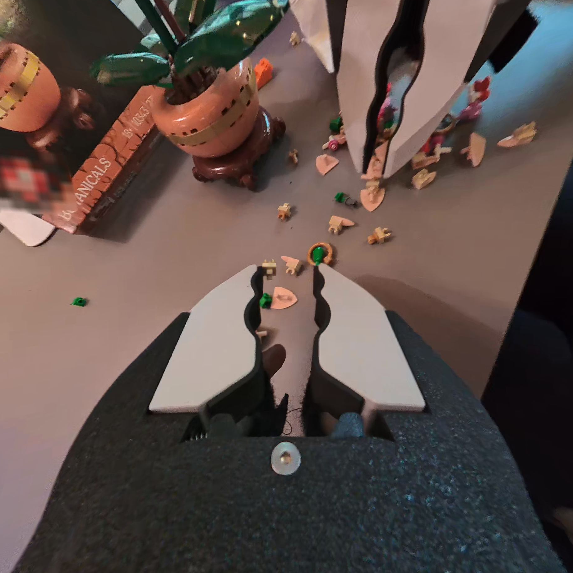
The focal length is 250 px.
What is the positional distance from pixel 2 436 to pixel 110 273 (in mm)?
169

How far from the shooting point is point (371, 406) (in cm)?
6.3

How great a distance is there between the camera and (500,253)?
0.144 metres

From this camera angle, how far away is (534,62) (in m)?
0.172

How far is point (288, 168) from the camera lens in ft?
0.711

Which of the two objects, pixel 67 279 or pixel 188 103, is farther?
pixel 67 279

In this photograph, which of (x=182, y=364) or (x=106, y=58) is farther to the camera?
(x=106, y=58)

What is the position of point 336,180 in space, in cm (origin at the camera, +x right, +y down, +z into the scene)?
(3.9, -8.4, 19.7)

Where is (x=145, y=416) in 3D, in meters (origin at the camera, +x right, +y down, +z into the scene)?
(-0.035, 0.032, 0.061)

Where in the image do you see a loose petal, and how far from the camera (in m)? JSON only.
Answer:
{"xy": [283, 298], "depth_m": 0.178}

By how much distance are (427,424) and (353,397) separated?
17 millimetres

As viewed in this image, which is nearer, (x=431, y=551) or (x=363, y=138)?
(x=431, y=551)

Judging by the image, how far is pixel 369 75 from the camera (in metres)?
0.132

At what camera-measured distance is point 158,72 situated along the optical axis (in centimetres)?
15.6

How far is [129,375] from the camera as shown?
0.233ft

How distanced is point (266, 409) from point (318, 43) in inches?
11.72

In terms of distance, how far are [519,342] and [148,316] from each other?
334mm

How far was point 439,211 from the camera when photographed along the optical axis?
163 millimetres

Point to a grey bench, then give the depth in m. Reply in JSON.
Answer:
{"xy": [149, 277], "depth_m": 0.231}
